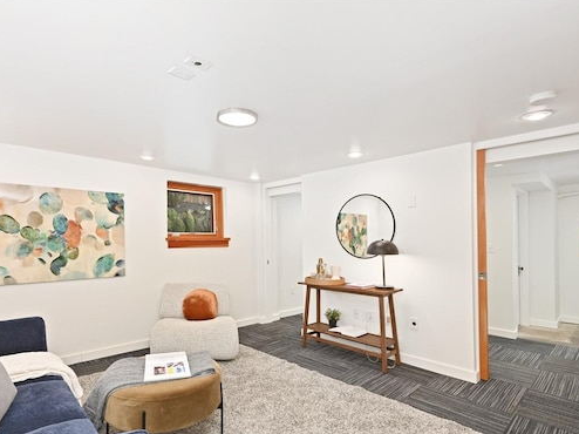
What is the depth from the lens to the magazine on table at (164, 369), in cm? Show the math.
Edge pixels: (144, 368), (189, 364)
True size parallel to the image plane: about 31.8 cm
Size in pixels = sqrt((189 - 144)^2 + (368 - 364)^2) = 45 px
Focal length: about 340 px
Depth = focal length * true size / size in pixels = 340 * 31.8 / 45 = 240.3 cm
